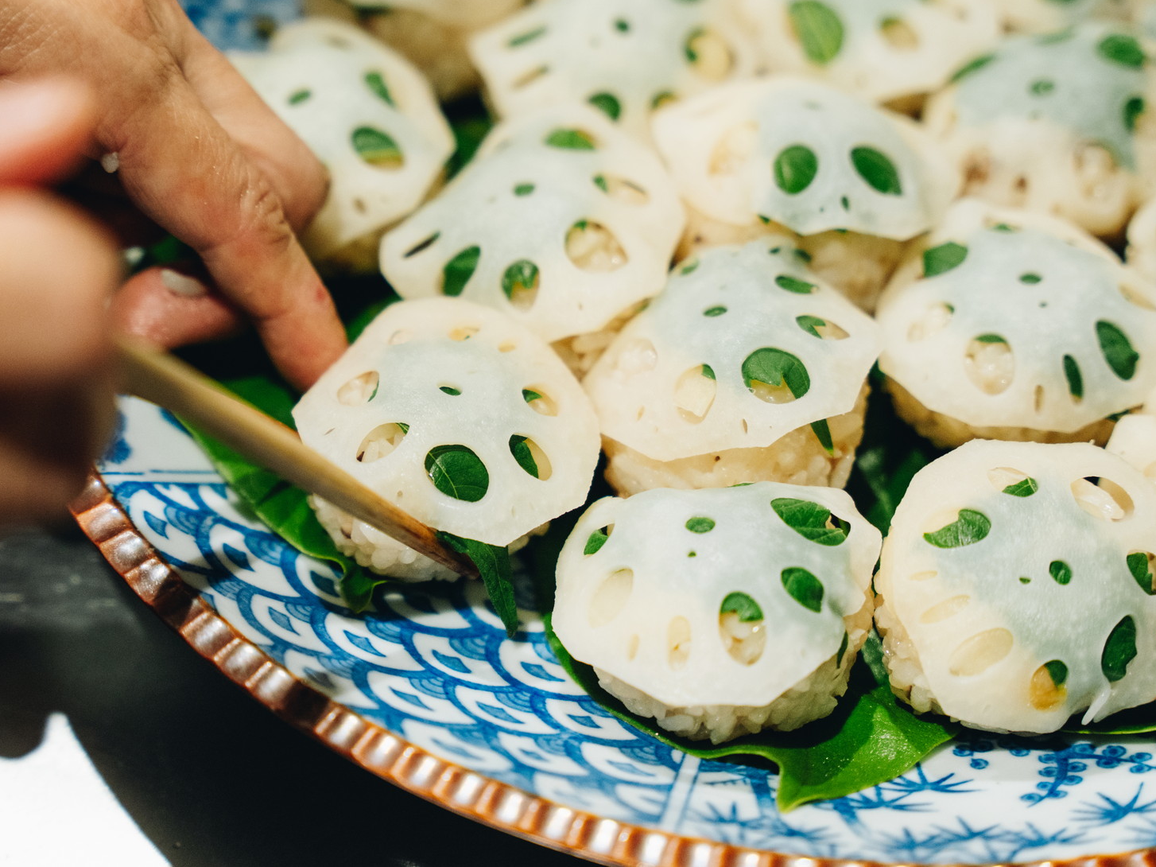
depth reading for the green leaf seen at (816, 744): 16.5 centimetres
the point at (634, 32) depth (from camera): 24.1 centimetres
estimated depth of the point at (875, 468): 20.4 centimetres
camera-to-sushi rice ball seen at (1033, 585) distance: 15.9 centimetres
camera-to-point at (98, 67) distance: 15.6 centimetres
